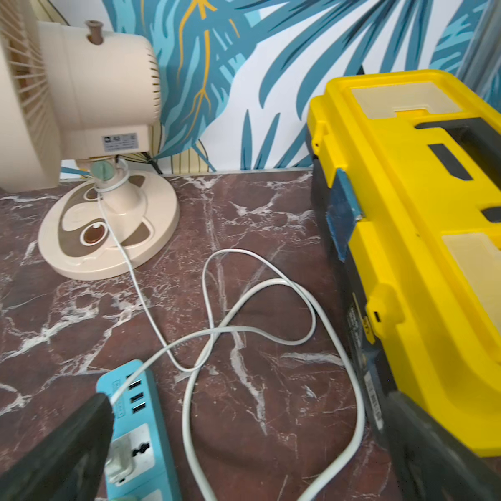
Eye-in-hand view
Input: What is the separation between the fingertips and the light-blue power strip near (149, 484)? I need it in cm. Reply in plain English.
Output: From the end effector fingertips to the light-blue power strip near (149, 484) it is 21.0 centimetres.
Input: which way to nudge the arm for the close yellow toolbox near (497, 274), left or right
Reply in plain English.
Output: With the gripper as reference, the close yellow toolbox near (497, 274) sits to the right.
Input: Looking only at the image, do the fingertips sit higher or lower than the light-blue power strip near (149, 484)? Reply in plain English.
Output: In the image, the fingertips appear higher than the light-blue power strip near (149, 484).
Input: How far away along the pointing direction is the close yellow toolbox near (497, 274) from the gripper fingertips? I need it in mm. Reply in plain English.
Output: Along the gripper's pointing direction, the close yellow toolbox near (497, 274) lies ahead of the fingertips by 79 millimetres.
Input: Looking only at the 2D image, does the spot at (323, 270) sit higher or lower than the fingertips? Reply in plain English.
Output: The spot at (323, 270) is higher in the 2D image.
